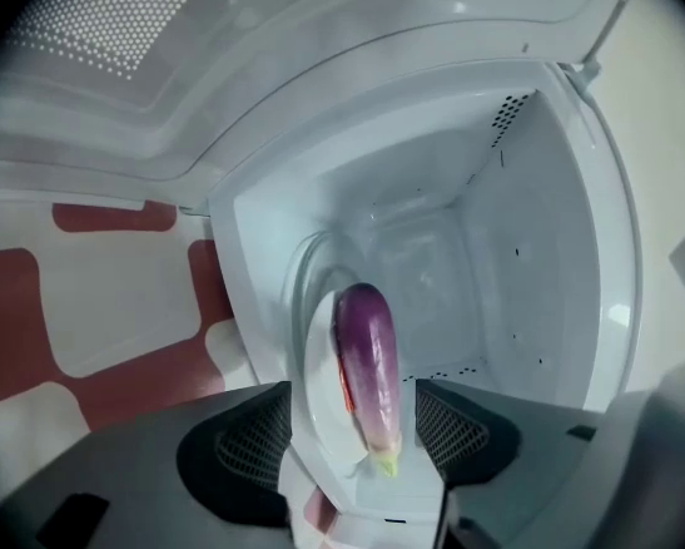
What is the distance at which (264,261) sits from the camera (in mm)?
119

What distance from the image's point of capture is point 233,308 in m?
0.113

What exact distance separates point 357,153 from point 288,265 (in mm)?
88

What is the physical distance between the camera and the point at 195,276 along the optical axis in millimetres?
115

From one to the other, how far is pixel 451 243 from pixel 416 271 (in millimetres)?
74

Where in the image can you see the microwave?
(544, 260)

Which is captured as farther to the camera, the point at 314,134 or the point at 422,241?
the point at 422,241

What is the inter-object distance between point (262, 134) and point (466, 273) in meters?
0.317

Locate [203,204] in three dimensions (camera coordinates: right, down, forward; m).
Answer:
(-0.090, -0.046, 0.106)

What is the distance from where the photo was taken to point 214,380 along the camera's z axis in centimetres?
10.3

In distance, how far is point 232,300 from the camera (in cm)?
11.3

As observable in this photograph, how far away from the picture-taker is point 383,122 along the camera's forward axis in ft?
0.248

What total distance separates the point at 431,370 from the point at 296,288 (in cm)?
29.0

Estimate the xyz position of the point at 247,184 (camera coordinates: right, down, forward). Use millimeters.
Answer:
(-55, -52, 99)

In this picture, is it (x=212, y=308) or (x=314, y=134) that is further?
(x=212, y=308)

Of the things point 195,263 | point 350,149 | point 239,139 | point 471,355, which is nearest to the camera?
point 239,139

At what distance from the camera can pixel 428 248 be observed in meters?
0.292

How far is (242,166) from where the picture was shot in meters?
0.087
